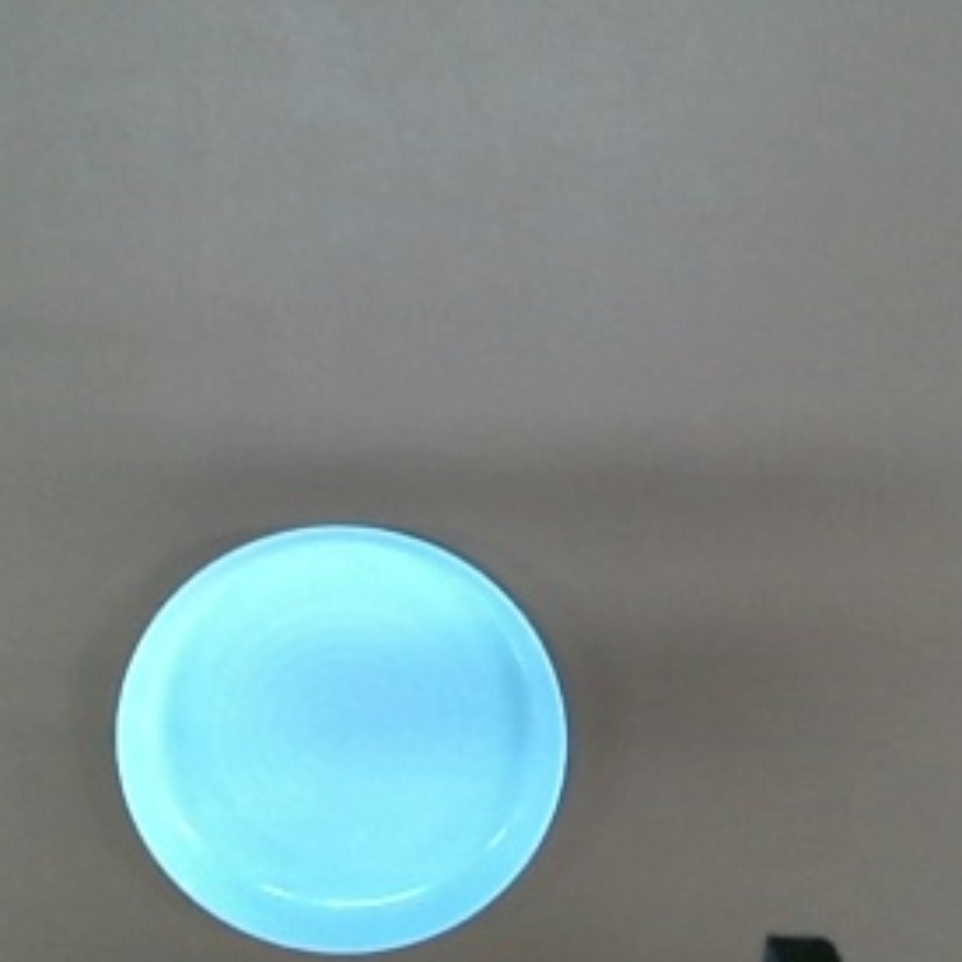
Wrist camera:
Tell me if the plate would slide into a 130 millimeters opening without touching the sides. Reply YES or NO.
NO
